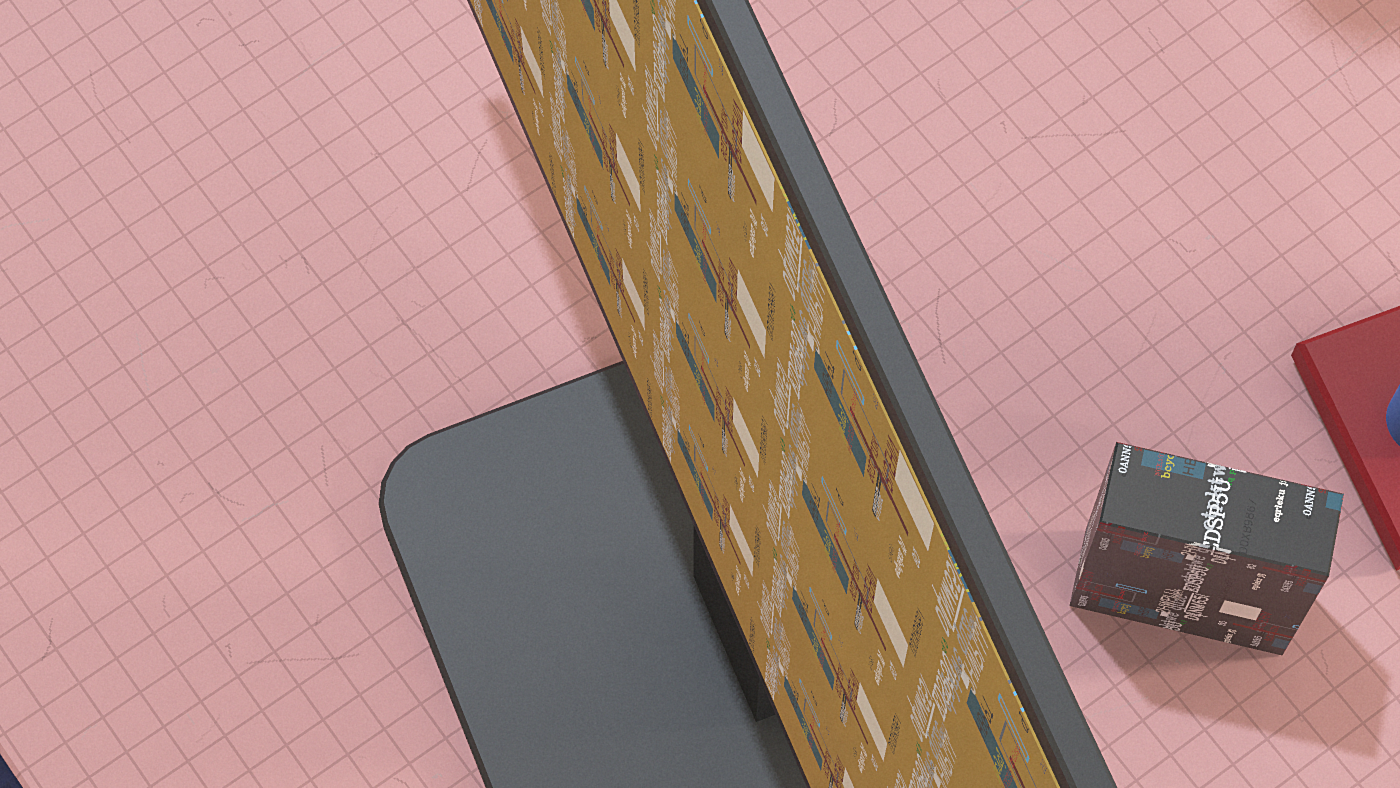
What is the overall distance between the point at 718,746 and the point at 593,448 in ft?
0.372

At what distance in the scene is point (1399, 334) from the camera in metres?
1.099

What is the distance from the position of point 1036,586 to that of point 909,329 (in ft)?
0.338

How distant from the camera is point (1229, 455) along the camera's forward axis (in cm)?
110.1

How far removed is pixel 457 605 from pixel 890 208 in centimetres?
21.3

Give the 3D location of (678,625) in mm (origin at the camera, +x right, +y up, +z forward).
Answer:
(-7, -78, 1068)

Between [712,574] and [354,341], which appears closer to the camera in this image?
[712,574]

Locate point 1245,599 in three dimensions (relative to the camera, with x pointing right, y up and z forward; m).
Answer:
(0.177, -0.067, 1.032)

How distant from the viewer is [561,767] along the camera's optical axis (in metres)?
1.049

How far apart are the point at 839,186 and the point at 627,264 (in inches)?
10.73

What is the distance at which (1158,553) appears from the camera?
1.013 metres

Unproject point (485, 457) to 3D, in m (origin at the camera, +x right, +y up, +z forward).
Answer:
(-0.073, -0.022, 1.089)

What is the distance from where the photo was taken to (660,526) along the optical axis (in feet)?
3.545

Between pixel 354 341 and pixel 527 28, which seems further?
pixel 354 341

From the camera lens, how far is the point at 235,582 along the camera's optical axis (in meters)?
1.083

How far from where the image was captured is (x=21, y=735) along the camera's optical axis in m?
1.063

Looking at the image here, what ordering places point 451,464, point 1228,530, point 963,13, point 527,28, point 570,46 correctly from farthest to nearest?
point 963,13 → point 451,464 → point 1228,530 → point 527,28 → point 570,46

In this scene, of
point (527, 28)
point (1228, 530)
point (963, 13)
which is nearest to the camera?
point (527, 28)

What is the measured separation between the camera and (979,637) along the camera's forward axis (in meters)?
0.604

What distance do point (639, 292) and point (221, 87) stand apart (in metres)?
0.329

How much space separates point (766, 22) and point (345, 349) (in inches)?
7.74

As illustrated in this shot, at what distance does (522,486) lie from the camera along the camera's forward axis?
1086 mm

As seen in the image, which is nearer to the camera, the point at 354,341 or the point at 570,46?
the point at 570,46
